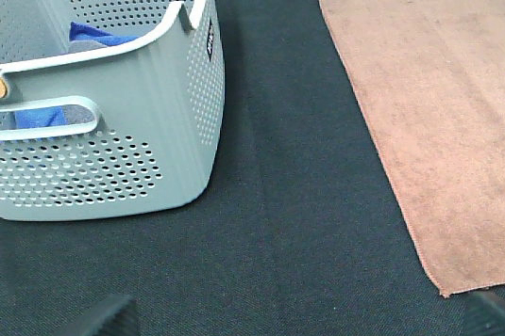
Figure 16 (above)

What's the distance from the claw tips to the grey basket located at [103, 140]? Roughly 0.330m
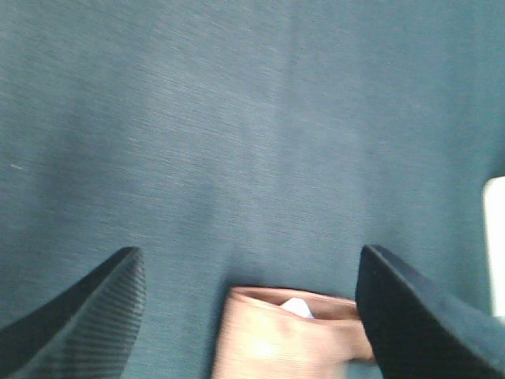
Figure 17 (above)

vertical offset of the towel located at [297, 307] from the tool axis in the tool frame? 0.140m down
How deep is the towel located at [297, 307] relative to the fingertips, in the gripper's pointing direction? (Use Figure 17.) Roughly 0.152m
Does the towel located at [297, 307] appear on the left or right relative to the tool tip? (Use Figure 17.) Right
